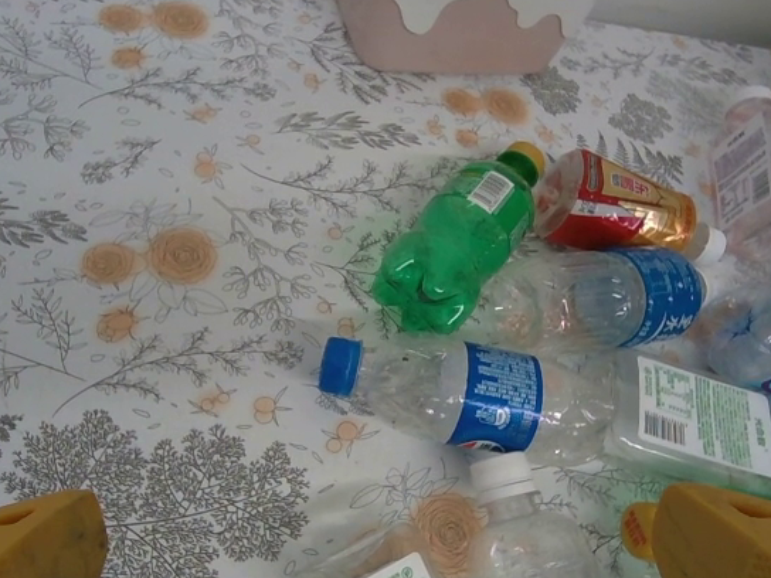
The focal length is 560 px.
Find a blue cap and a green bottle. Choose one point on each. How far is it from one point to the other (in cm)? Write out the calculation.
Blue cap: at (342, 356), depth: about 29.0 cm
Green bottle: at (434, 271), depth: about 30.6 cm
Gap across the image: about 6.7 cm
Depth gap = 30.6 - 29.0 = 1.6 cm
Straight-line distance = sqrt(gap across the image^2 + depth gap^2) = sqrt(6.7^2 + 1.6^2) = 6.9 cm
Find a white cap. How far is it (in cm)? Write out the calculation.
Position in the image: (501, 476)
Edges: (474, 483), (530, 470)
Span in pixels = sqrt((530 - 474)^2 + (483 - 470)^2) = 57 px
Physical span: about 2.9 cm
Distance from the camera = focal length * physical span / span in pixels = 560 * 2.9 / 57 = 28.5 cm
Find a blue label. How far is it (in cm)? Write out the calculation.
Position in the image: (503, 395)
Edges: (490, 449), (508, 351)
Span in pixels = sqrt((508 - 490)^2 + (449 - 351)^2) = 100 px
Physical span: about 5.2 cm
Distance from the camera = focal length * physical span / span in pixels = 560 * 5.2 / 100 = 29.1 cm
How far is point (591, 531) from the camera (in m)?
0.324
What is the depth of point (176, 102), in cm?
38.1
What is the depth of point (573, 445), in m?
0.292
